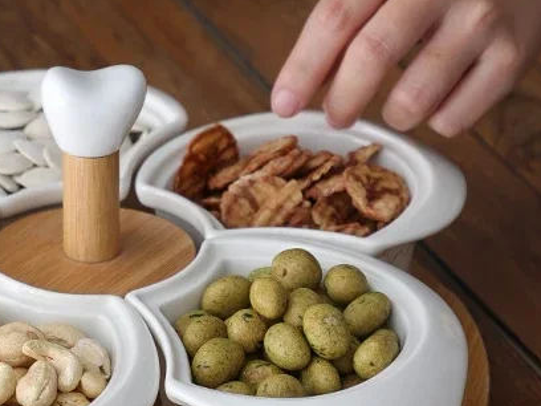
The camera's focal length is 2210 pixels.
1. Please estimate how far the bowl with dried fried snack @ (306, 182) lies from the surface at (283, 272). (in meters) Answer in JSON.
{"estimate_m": 0.076}
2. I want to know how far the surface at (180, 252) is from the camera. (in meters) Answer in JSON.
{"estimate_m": 0.865}
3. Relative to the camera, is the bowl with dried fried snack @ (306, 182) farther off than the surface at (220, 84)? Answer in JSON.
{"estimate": false}
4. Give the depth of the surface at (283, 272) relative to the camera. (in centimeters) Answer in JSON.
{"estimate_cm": 82.5}
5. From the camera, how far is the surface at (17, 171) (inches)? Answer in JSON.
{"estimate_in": 35.6}
